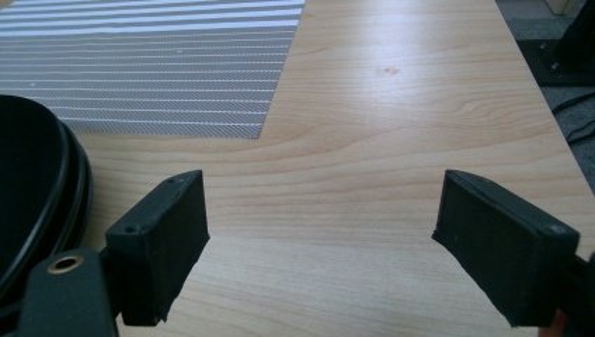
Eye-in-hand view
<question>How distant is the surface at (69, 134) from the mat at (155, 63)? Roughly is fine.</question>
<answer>14 centimetres</answer>
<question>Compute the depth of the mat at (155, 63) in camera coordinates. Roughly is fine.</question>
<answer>29 centimetres</answer>
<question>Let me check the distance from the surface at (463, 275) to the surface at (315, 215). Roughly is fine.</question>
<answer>7 centimetres</answer>
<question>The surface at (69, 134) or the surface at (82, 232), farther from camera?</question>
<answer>the surface at (69, 134)</answer>
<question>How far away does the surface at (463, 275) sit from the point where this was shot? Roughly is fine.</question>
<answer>14 centimetres</answer>
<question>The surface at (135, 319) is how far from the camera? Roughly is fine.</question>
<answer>7 centimetres</answer>
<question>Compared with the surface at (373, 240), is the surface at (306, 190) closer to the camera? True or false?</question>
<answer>false</answer>
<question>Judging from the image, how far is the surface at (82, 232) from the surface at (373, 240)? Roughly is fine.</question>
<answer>14 centimetres</answer>
